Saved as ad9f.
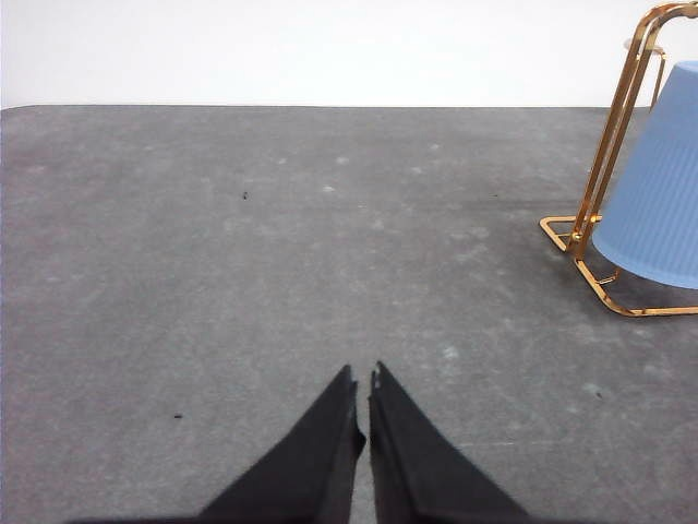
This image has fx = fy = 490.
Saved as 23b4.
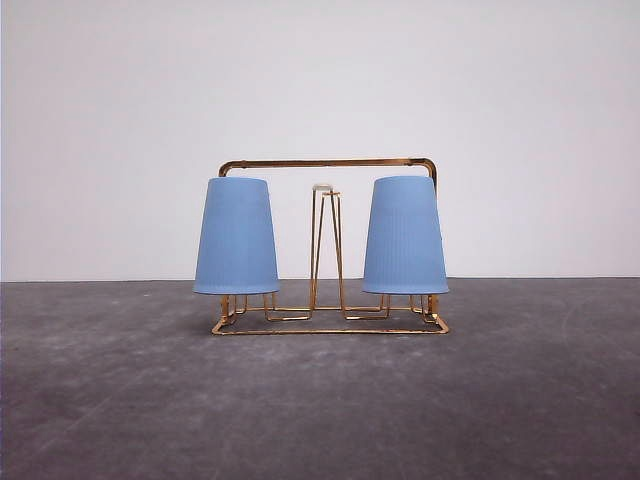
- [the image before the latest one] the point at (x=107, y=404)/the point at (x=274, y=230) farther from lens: the point at (x=274, y=230)
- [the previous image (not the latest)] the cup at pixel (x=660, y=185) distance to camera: 11 inches
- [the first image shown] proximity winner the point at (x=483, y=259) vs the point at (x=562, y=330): the point at (x=562, y=330)
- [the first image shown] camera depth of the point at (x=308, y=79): 27 inches
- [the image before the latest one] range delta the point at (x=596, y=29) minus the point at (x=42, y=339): 15 inches
